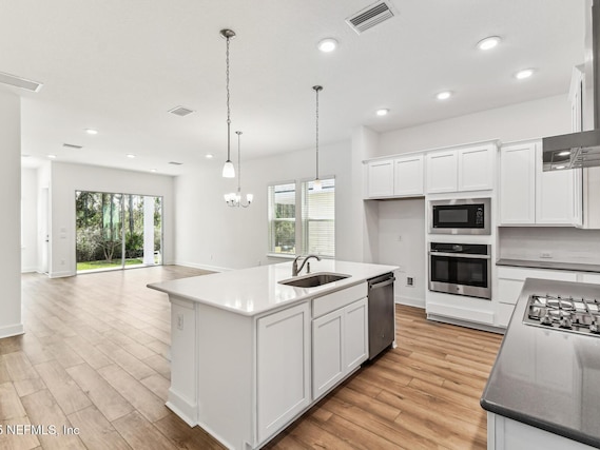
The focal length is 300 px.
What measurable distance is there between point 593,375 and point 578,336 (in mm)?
350

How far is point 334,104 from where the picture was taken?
4056mm

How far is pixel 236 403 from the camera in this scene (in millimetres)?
1853

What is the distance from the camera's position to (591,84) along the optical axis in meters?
1.65

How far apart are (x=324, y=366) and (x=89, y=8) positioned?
10.6ft

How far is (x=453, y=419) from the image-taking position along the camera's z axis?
2.15 m

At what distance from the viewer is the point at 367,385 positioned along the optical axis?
8.61 ft

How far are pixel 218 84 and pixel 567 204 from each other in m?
4.18

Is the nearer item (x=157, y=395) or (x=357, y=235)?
(x=157, y=395)

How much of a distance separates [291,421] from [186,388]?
2.63ft

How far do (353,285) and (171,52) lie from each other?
2.72 meters

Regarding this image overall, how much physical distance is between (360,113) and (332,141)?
5.08 feet

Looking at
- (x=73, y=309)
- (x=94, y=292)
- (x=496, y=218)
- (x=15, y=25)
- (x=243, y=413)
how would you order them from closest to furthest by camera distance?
(x=243, y=413), (x=15, y=25), (x=496, y=218), (x=73, y=309), (x=94, y=292)

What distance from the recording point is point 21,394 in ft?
8.16

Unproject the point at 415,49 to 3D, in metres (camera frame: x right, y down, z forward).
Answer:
(1.07, -1.62, 2.76)

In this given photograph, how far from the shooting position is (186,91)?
3.63 m

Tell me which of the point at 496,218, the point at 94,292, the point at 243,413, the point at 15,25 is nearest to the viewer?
the point at 243,413

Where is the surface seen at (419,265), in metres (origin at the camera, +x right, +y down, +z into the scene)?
(1.96, 0.66, 4.93)

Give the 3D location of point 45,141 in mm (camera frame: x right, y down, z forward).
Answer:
(-4857, -1593, 5786)

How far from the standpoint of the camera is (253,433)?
1.78m

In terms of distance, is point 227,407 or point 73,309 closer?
point 227,407

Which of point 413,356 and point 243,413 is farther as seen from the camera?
point 413,356

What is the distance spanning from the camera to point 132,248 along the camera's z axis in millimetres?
9068
